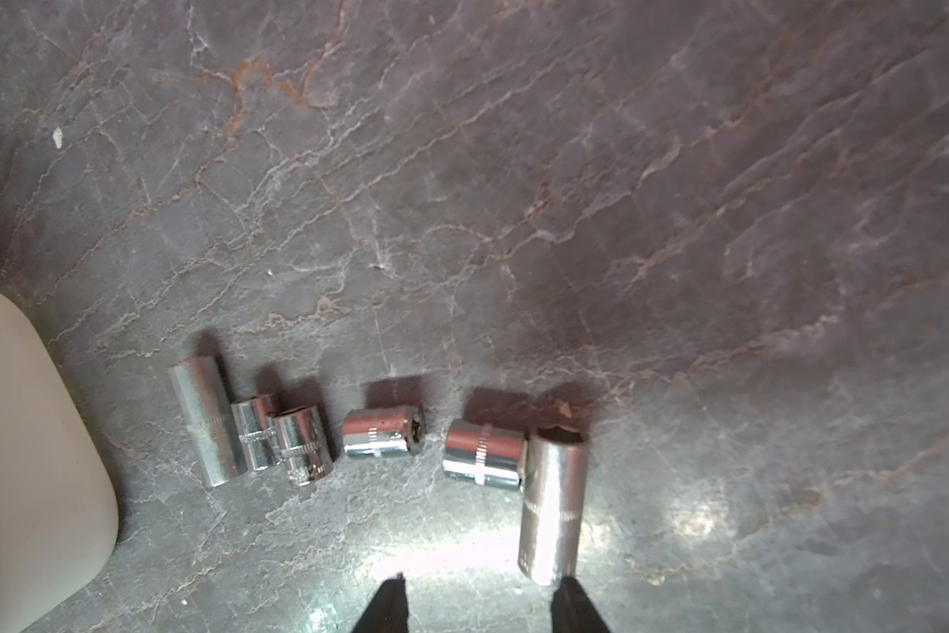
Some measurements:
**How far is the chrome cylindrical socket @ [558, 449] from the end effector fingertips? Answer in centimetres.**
Around 5.3 cm to the chrome cylindrical socket @ [558, 449].

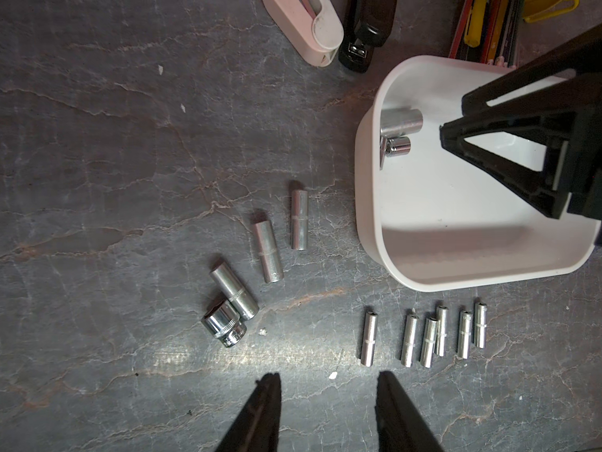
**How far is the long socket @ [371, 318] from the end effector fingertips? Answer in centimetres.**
Around 17.2 cm to the long socket @ [371, 318].

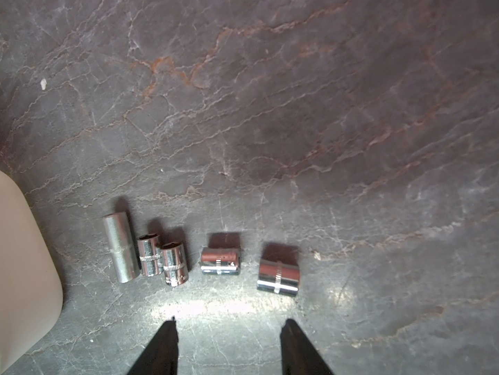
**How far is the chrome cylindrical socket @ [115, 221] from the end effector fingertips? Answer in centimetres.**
Around 11.5 cm to the chrome cylindrical socket @ [115, 221].

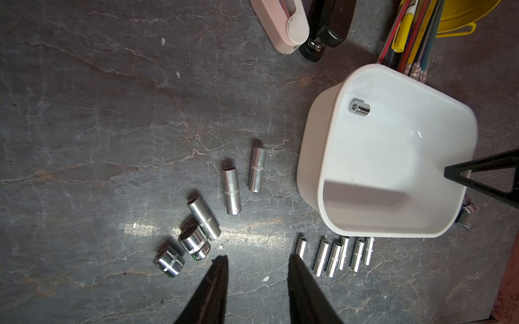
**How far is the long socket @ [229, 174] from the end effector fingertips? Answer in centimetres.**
Around 11.0 cm to the long socket @ [229, 174].

